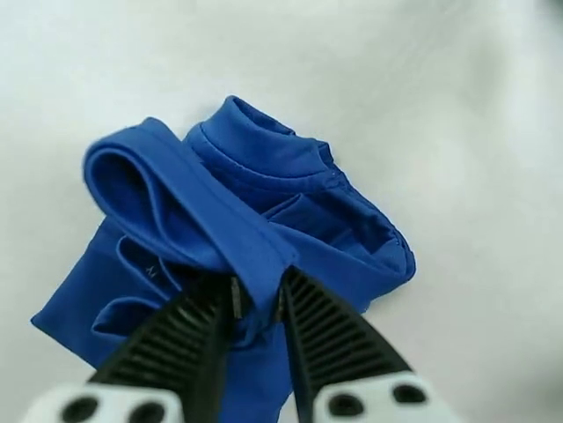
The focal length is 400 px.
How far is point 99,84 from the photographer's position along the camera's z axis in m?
0.20

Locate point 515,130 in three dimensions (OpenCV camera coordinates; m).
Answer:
(0.111, -0.038, 0.188)

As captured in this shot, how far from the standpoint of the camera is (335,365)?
3.37 inches

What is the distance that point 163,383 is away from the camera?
0.270 feet

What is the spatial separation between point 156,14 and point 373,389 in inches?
7.37

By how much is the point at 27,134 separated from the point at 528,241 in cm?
26.0

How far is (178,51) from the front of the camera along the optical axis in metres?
0.19

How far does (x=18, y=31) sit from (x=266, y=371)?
200 mm

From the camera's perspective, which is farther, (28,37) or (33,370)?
(33,370)

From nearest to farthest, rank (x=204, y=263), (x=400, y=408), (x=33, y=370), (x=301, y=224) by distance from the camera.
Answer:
(x=400, y=408) < (x=204, y=263) < (x=301, y=224) < (x=33, y=370)

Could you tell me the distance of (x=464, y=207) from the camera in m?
0.20

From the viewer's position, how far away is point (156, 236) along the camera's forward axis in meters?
0.12

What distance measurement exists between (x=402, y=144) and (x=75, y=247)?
181 mm

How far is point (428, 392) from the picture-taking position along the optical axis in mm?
75

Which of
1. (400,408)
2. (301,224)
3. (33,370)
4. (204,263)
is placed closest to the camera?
(400,408)

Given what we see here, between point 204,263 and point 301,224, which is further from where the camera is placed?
point 301,224

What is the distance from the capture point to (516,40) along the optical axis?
0.591ft

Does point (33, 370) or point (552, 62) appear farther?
point (33, 370)

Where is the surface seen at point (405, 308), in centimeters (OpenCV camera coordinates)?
(6.6, 5.2, 21.0)

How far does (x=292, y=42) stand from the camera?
18.8 cm

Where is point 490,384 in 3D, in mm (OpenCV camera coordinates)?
(113, 94, 215)
